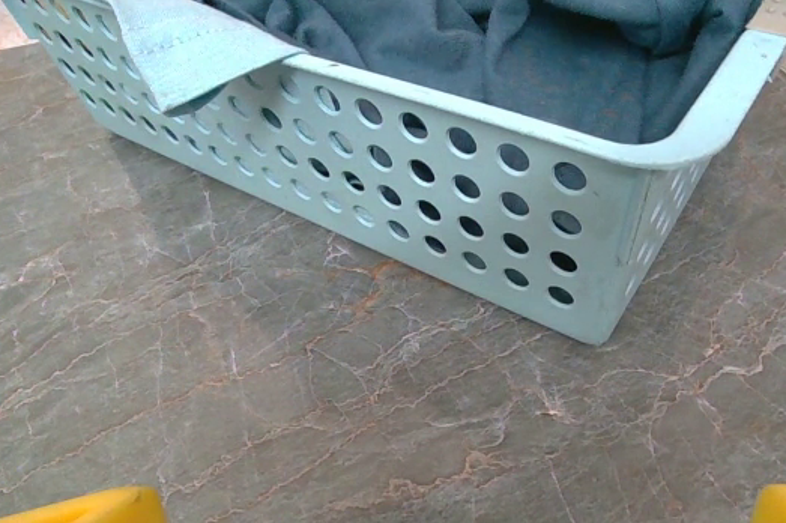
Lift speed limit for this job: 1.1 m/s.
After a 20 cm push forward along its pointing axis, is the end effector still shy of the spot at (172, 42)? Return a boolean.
False

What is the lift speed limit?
The lift speed limit is 1.1 m/s.

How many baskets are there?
There is one basket.

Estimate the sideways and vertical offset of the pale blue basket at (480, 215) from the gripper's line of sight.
Right by 0.7 cm and up by 1.9 cm

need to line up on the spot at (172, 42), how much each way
Left by 7.4 cm and up by 6.5 cm

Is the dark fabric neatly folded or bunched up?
The dark fabric looks bunched up and rumpled.

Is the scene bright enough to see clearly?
Yes, the scene is evenly lit and easy to see.

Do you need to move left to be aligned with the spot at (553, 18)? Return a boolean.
False

